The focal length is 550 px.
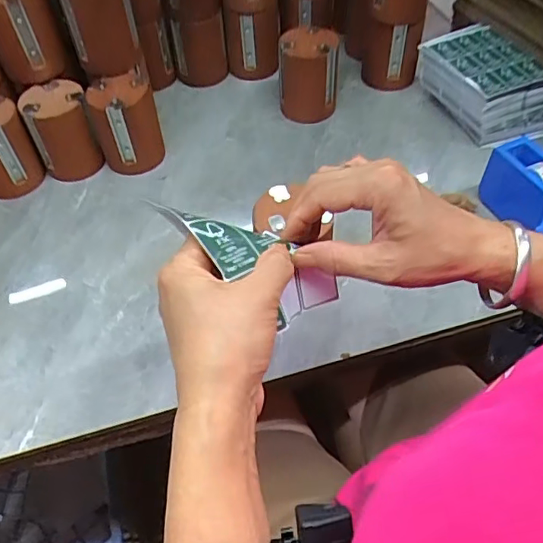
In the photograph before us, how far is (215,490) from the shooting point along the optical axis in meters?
0.27

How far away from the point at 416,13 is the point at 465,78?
0.12 metres

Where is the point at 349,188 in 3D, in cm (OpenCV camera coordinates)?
(4.9, -5.3, 34.5)

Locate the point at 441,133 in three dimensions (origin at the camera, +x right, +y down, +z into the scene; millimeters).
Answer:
(227, -183, 727)

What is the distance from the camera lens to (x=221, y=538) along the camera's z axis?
0.865 ft

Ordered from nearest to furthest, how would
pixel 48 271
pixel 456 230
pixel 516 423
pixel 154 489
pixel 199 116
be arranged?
pixel 516 423, pixel 456 230, pixel 48 271, pixel 199 116, pixel 154 489

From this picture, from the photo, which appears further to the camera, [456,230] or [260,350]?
[456,230]

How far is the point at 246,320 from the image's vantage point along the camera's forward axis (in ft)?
0.98

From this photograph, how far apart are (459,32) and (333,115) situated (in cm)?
19.9

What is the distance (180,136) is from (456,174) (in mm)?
366

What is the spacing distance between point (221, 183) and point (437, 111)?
1.032 ft

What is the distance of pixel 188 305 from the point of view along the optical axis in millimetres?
308

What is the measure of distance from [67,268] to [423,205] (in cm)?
43.2

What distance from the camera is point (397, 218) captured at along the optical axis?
0.34 m

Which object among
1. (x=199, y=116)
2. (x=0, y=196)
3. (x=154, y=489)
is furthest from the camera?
(x=154, y=489)

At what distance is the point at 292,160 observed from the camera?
2.420 feet

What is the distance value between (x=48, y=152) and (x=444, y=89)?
1.684ft

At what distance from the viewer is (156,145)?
683 millimetres

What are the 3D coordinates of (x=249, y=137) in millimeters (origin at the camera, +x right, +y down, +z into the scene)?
(-30, -182, 742)

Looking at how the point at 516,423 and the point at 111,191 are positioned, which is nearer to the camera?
the point at 516,423

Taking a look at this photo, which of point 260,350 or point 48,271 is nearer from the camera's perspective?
point 260,350

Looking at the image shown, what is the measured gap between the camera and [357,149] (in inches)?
28.54

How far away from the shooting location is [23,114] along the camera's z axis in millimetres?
628
